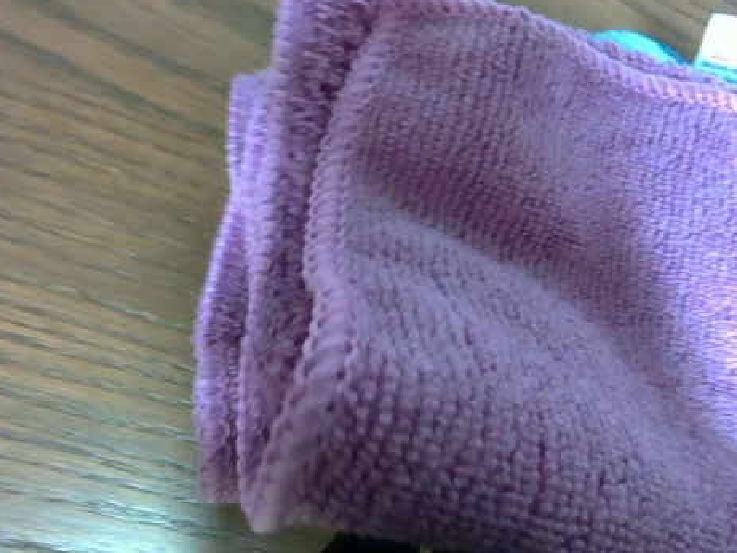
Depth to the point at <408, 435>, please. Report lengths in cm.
7.6 cm
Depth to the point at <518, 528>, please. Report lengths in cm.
7.6 cm
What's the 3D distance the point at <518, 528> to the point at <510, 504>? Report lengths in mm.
4 mm
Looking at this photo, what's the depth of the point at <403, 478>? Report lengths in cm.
7.4 cm
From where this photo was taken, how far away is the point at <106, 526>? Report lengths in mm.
123 mm
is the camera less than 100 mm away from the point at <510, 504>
Yes
